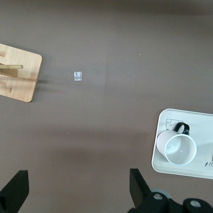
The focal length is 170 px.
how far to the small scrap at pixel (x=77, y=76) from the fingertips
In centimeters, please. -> Close to 43.7 centimeters.
